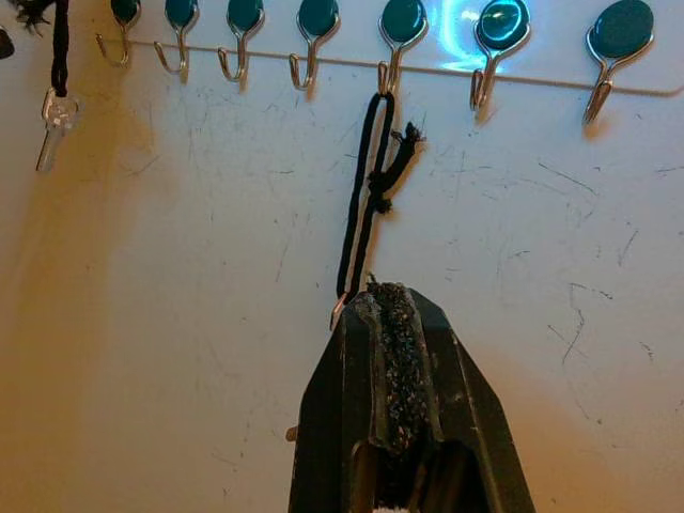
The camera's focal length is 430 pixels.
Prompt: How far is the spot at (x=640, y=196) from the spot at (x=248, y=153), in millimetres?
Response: 153 mm

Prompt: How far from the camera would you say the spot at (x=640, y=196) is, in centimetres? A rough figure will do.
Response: 14 cm

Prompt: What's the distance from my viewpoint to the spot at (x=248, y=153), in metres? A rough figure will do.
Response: 0.20 m

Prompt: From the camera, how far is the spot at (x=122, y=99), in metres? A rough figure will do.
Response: 0.22 m

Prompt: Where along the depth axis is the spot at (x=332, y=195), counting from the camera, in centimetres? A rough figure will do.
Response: 18 cm

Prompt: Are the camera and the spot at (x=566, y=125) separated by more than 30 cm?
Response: no

